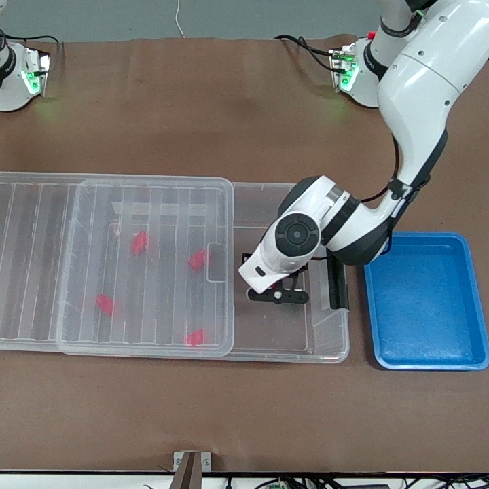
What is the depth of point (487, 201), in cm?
118.1
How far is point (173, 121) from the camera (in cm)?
126.7
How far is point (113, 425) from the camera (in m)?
1.00
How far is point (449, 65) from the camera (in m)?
0.62
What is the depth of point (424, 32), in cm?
64.2
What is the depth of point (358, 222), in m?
0.73
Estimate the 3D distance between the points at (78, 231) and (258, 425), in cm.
59.6
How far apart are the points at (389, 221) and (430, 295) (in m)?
0.49
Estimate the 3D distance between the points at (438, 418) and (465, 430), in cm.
5.9
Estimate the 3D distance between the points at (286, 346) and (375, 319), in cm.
22.1
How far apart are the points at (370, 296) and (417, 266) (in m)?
0.16
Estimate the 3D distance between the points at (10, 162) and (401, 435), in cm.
121.5
